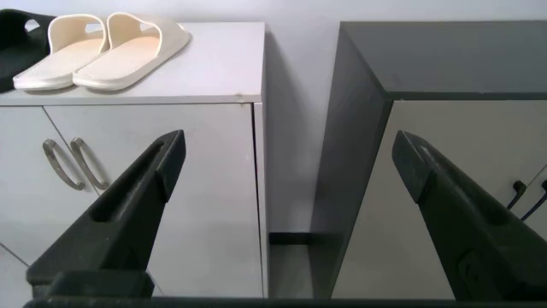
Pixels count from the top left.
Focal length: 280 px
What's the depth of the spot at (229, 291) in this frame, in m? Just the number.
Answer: 0.604
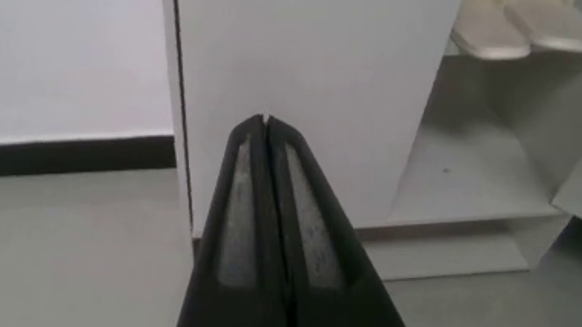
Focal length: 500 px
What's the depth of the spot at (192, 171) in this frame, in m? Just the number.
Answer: 0.432
